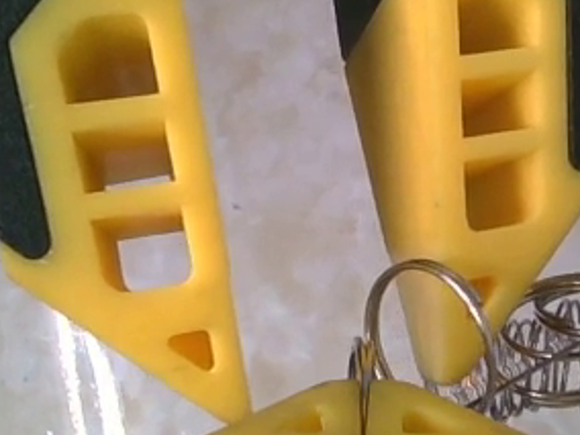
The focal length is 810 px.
> The spot at pixel (84, 262) is how far from the camera?
Around 9.9 cm
> Between the spot at pixel (84, 262) and the spot at pixel (146, 25), what's the distance?
Around 2.9 cm
> How far away does the spot at pixel (27, 129) sit from the point where this was shot?
Around 9.4 cm
